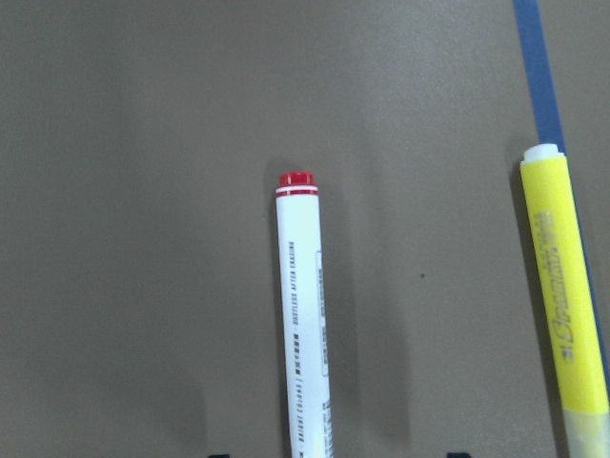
What's the z-distance of the point at [63, 290] from the camera in centimeters? Number only.
Answer:
16.9
How far from the camera would you say the point at [3, 202] is in centimeters? Number only.
Answer:
17.1
The point at [147, 405] is less than 20 centimetres from camera, true?
Answer:
yes
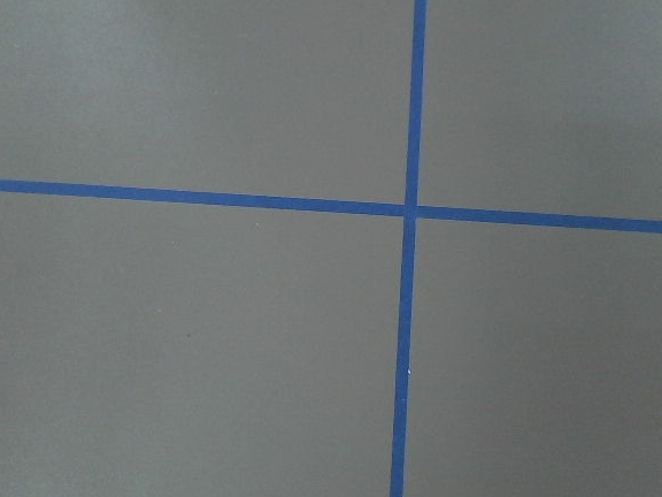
What's the z-distance of the point at [267, 135] from the camera in centimeters? Number only.
Answer:
44.7
How far from the camera would you say the point at [417, 9] is in centimeters? Number only.
Answer:
45.3
The point at [630, 1] is less than 22 centimetres from camera, true?
Answer:
no
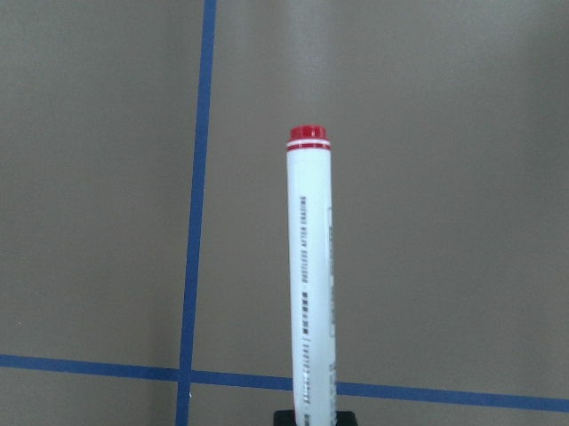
What's the z-distance of the point at [5, 300] from the camera in centimeters? Number only.
Answer:
33.7
How far from the camera would you say the point at [412, 169] is in centimeters? Number only.
Answer:
32.9
The point at [55, 253] is less than 59 centimetres from camera, true?
Answer:
yes
